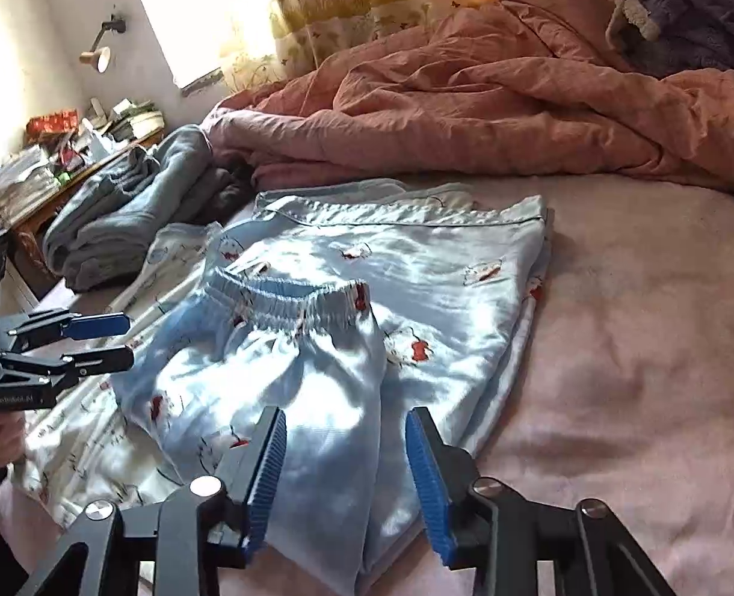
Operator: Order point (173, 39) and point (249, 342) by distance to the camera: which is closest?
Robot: point (249, 342)
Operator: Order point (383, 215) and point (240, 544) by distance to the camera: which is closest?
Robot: point (240, 544)
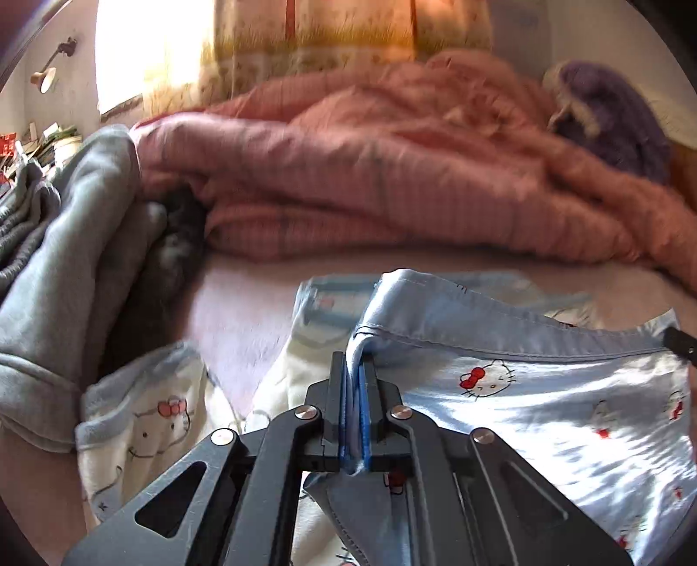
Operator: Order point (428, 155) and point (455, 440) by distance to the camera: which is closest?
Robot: point (455, 440)
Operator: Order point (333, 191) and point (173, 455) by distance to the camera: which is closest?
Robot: point (173, 455)
